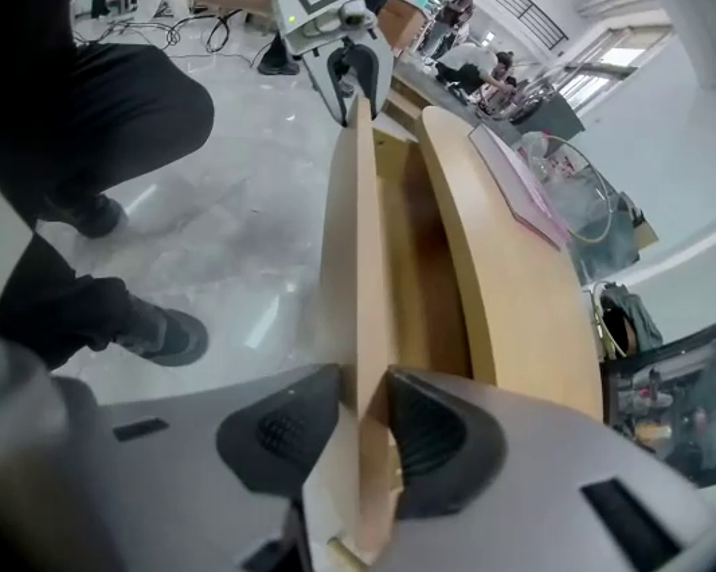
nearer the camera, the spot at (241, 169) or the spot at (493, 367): The spot at (493, 367).
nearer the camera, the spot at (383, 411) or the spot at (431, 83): The spot at (383, 411).
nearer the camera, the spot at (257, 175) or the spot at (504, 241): The spot at (504, 241).
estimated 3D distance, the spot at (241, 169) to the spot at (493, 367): 77.6 centimetres.
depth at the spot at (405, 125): 114.7 centimetres.
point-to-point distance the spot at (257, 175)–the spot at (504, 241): 70.7 centimetres.
